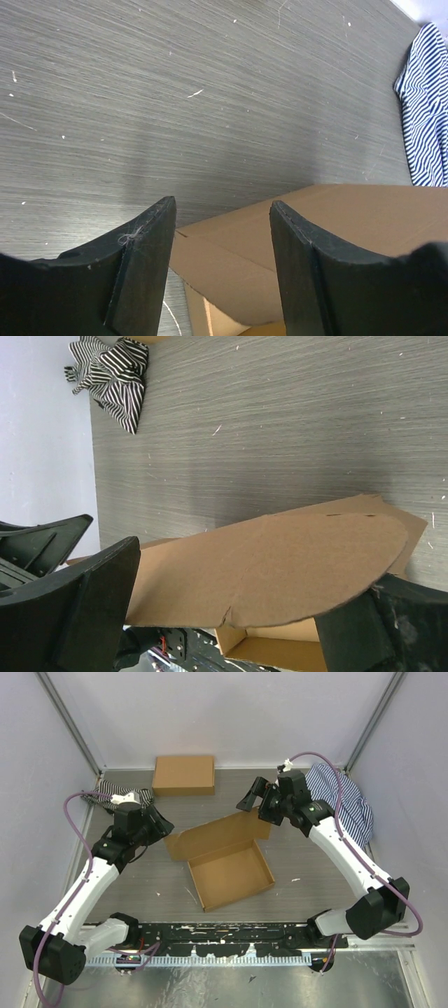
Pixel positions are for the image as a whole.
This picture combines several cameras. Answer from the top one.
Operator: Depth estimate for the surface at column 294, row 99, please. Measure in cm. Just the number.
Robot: 43.7
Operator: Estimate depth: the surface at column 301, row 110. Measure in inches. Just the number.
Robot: 17.5
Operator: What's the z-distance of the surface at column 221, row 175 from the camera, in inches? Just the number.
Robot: 14.6
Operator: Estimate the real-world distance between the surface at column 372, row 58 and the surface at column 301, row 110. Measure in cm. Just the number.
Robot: 23.6
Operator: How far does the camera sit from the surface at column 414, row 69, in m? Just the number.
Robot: 0.606
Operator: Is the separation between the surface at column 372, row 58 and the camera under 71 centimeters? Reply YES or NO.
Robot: YES
